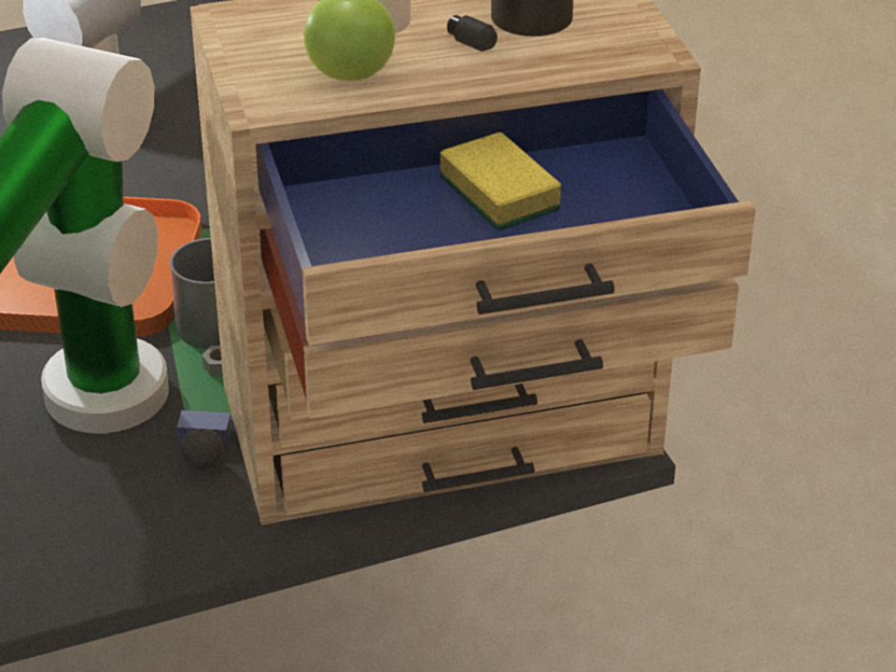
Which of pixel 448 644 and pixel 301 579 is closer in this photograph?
pixel 301 579

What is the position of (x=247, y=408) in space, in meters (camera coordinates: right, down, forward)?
(-0.193, 0.070, 1.852)

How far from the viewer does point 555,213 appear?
1675mm

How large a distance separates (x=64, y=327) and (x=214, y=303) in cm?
18.3

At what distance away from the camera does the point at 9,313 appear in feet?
6.989

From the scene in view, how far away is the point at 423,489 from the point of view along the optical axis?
187.1 cm

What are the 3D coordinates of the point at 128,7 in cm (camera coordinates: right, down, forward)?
(-39.6, -40.6, 237.4)

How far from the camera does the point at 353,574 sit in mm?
2733

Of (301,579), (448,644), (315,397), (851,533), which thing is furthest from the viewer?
(851,533)

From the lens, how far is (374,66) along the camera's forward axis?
165.7 centimetres

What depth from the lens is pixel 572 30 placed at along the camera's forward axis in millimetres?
1757

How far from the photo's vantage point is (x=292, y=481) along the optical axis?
6.102 ft

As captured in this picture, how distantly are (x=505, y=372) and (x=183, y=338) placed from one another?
646 mm

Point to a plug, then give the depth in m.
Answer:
(472, 32), 1.712 m

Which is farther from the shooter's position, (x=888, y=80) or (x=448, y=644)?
(x=888, y=80)

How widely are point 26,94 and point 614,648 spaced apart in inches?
47.88

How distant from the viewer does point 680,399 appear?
9.975ft

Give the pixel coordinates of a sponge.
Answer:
[500, 181]

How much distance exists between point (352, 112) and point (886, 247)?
6.318ft
